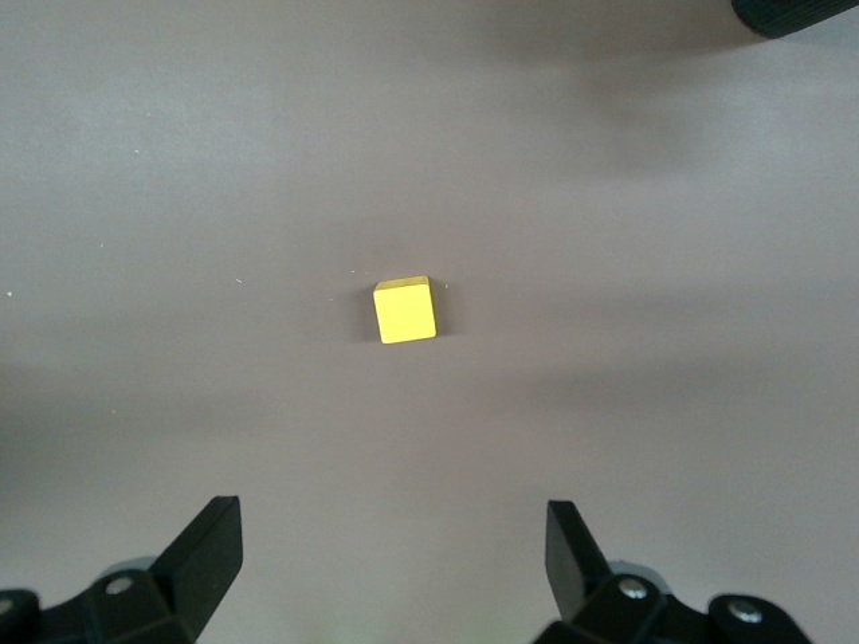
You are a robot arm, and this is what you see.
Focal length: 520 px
breadth of the yellow block: 2in
sensor-to-yellow block distance: 18in
